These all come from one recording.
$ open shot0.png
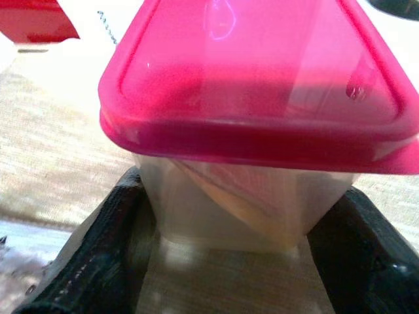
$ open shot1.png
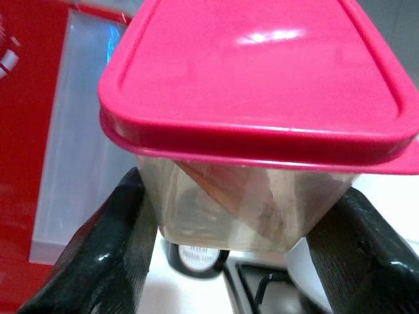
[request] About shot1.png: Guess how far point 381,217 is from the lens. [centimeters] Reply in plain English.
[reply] The photo places point 381,217 at a depth of 6.4 cm.
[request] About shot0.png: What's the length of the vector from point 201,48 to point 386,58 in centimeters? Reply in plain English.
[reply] Point 201,48 and point 386,58 are 4.3 cm apart.
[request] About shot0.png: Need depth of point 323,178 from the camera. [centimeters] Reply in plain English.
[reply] From the lens, point 323,178 is about 6.0 cm away.
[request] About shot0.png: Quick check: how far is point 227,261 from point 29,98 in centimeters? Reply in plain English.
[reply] A string stretched from point 227,261 to point 29,98 would measure 13.1 cm.
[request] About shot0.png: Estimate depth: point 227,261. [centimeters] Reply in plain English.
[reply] Looking through the camera, point 227,261 is about 8.9 cm away.
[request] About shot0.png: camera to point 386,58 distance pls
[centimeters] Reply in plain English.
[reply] Along the camera's viewing axis, point 386,58 is 6.1 cm out.
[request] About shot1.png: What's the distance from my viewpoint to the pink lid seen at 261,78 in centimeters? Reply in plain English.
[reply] The range from the camera to the pink lid seen at 261,78 is 6.1 cm.
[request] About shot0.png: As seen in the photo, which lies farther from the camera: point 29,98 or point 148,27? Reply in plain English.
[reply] Between point 29,98 and point 148,27, the object deeper in the scene is point 29,98.
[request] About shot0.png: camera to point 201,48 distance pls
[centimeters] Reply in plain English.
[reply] The depth of point 201,48 is 6.7 cm.
